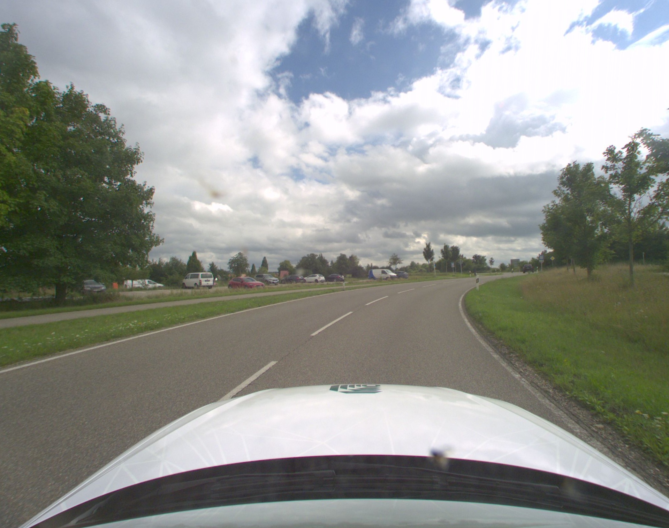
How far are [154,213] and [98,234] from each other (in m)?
2.37

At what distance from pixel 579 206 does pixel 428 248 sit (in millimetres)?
55052

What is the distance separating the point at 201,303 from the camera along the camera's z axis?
15.0m

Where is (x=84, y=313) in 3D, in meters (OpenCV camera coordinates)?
(-9.02, 1.79, 11.73)

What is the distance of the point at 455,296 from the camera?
15.9 meters

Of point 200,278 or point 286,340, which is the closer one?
point 286,340

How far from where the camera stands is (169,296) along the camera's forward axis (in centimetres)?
2077

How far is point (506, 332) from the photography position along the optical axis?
6.79 m

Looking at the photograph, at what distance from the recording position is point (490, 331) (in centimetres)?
735

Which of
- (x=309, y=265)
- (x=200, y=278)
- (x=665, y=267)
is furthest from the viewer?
(x=309, y=265)

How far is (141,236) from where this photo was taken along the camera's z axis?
16233 mm

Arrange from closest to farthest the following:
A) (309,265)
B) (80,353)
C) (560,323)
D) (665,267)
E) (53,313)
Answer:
(80,353)
(560,323)
(53,313)
(665,267)
(309,265)

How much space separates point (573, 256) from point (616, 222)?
22.4 feet

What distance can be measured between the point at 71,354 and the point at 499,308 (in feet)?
37.3

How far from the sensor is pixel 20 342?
696 cm

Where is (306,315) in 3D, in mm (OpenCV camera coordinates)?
(-873, 1642, 10101)

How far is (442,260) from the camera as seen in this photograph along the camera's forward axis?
227ft

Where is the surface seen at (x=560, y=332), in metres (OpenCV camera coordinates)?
(5.52, 1.66, 7.22)

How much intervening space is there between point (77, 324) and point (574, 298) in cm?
1578

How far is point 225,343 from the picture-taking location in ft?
20.7

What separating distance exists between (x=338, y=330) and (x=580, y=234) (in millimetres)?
18535

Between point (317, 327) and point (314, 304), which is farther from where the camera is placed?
point (314, 304)

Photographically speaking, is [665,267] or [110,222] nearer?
[110,222]
